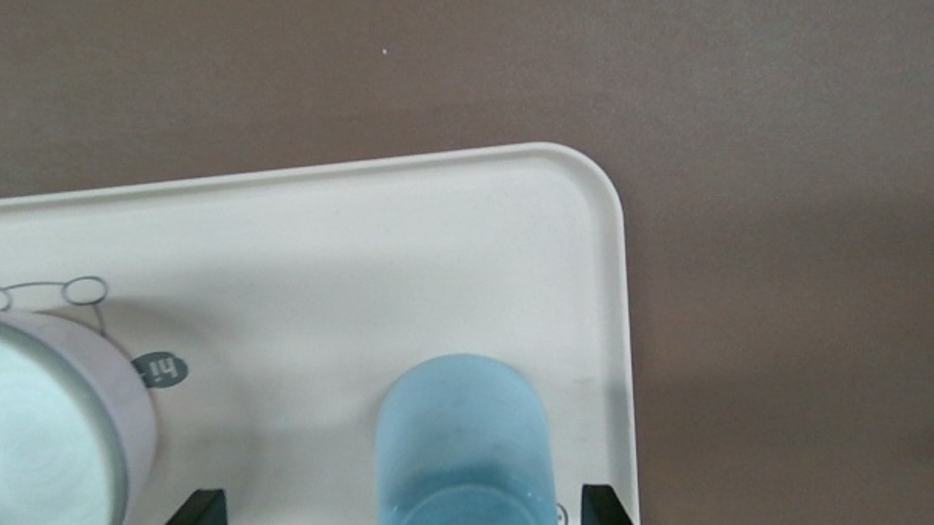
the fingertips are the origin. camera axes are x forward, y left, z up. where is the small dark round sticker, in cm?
(9.0, 11.0, 2.1)
